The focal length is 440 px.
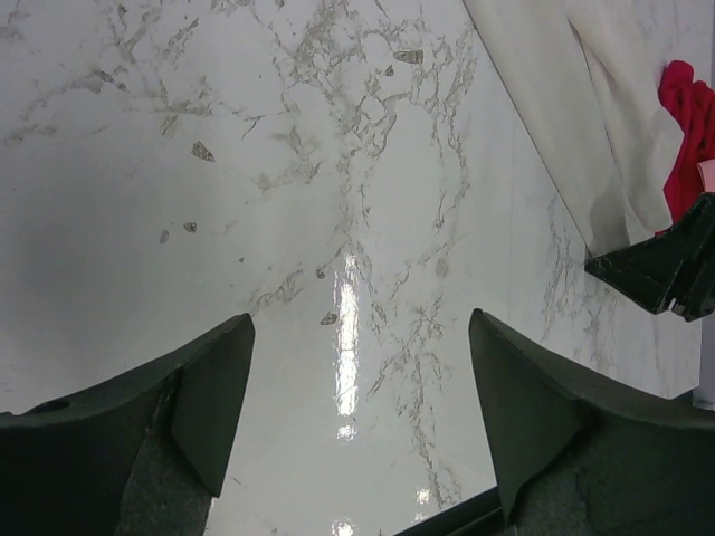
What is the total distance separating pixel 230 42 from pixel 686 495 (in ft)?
0.72

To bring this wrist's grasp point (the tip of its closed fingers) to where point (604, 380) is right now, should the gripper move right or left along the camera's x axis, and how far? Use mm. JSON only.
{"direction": "right", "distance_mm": 51}

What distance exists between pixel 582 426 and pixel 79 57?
20.0 centimetres

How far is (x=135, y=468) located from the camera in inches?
2.93

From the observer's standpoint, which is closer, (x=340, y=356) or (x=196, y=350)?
(x=196, y=350)

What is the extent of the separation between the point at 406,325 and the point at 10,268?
197 millimetres

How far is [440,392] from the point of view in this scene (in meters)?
0.30

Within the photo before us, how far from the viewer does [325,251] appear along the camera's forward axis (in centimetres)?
23.5

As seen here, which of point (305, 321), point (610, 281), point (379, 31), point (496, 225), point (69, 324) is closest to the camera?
point (69, 324)

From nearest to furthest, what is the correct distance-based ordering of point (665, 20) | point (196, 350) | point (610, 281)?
point (196, 350) → point (610, 281) → point (665, 20)

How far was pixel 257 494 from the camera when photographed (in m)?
0.21

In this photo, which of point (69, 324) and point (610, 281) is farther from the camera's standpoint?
point (610, 281)

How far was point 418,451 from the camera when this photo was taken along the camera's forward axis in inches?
11.18

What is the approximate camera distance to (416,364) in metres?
0.28

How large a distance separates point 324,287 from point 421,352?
8.7 centimetres

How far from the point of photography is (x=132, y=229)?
176 mm

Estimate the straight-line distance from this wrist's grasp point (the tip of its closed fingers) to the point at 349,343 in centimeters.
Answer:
10.0

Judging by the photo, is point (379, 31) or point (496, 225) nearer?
point (379, 31)

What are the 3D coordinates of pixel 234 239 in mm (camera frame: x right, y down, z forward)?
(-60, -14, 203)

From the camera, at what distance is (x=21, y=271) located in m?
0.15

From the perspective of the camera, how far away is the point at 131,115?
17.4cm

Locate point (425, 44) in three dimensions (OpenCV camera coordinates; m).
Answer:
(0.039, -0.144, 0.276)

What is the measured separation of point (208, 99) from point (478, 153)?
0.633 feet

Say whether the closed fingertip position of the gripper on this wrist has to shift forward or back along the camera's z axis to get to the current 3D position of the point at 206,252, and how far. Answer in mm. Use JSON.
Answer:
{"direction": "forward", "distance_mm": 46}

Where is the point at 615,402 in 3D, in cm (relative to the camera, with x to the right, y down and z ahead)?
(4.3, 2.3, 7.5)

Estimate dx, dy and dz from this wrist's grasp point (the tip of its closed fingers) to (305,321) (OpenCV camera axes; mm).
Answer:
(-29, 8, 79)

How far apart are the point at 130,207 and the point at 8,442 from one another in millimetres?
146
